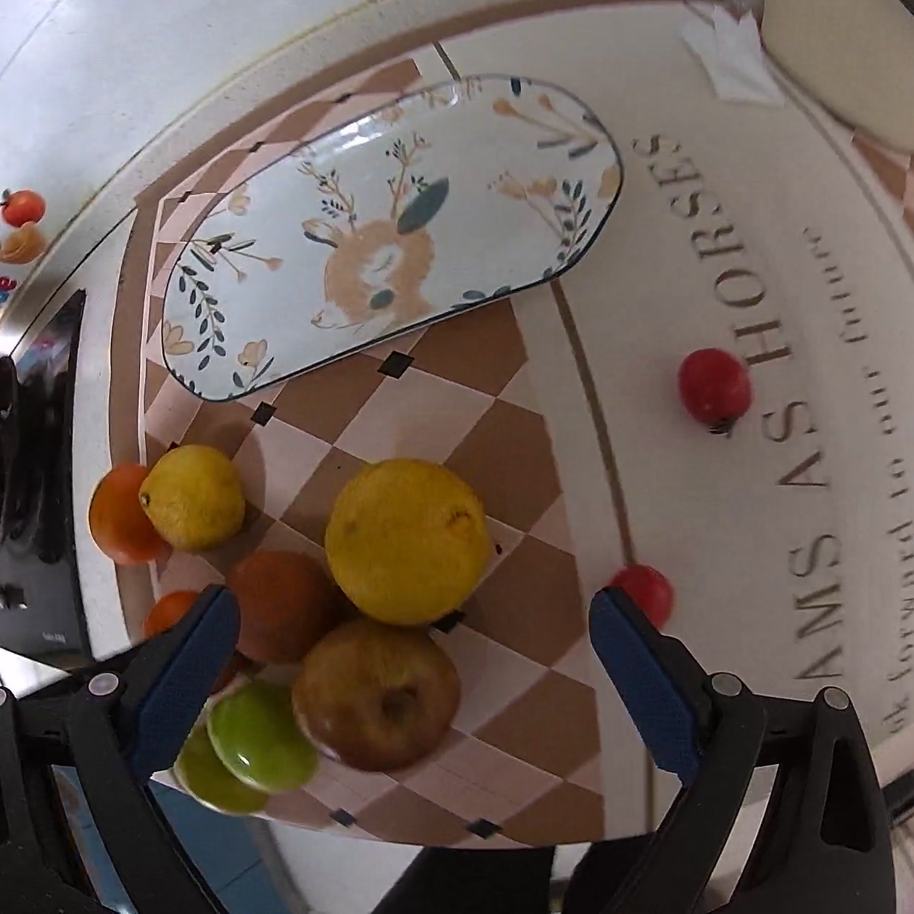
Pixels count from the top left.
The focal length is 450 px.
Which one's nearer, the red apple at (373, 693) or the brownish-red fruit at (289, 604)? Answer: That's the red apple.
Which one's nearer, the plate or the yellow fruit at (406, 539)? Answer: That's the yellow fruit.
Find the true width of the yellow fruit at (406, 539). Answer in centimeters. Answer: Something like 5.8 cm.
